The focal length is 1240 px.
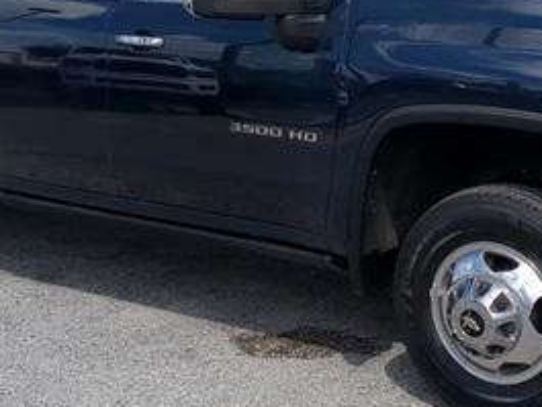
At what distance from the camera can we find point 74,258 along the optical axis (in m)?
6.52

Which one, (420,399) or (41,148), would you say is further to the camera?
(41,148)

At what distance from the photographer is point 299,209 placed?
4557 mm

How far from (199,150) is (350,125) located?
0.73 meters

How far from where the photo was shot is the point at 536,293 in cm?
399

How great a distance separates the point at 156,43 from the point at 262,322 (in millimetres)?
1332

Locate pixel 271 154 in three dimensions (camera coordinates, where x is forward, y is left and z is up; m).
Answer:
(4.56, 0.00, 0.18)

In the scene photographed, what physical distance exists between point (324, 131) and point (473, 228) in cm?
66

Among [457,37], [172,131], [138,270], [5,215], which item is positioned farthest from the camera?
[5,215]

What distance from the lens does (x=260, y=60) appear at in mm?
4506

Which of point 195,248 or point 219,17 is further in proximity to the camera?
point 195,248

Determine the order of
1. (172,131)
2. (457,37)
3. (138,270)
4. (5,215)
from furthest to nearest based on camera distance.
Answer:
(5,215), (138,270), (172,131), (457,37)

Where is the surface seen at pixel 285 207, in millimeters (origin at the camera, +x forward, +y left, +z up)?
(4606, -53, -14)

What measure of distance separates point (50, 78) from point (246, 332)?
53.0 inches

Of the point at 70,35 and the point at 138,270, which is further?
the point at 138,270

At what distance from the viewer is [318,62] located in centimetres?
436

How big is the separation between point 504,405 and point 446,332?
0.31 m

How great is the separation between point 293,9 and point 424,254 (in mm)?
955

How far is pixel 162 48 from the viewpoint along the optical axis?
4.81 m

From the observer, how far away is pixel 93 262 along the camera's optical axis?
6.43 meters

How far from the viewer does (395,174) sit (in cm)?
442

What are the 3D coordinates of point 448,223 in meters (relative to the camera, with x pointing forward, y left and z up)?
(4.12, -0.59, -0.07)

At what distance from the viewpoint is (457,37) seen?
13.2 feet
